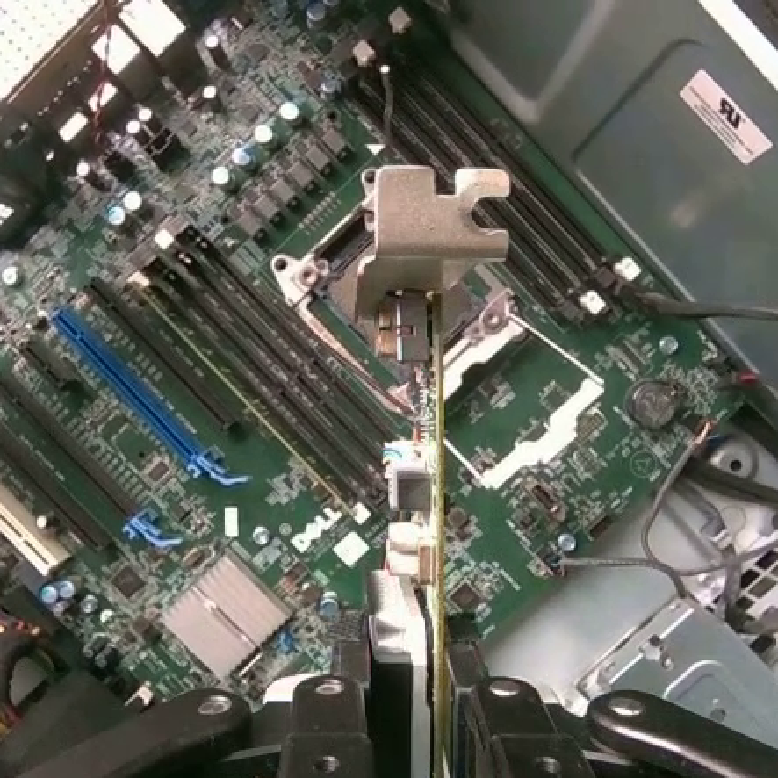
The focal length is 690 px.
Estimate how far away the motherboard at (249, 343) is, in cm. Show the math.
Physical size ≈ 28.3 cm
Endpoints: (77, 168), (517, 618)
Size in the image = sqrt((517 - 77)^2 + (618 - 168)^2) = 629 px
Depth = focal length * physical size / size in the image = 690 * 28.3 / 629 = 31.0 cm
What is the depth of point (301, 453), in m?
0.292
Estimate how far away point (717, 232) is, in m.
0.250
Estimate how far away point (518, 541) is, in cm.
32.0
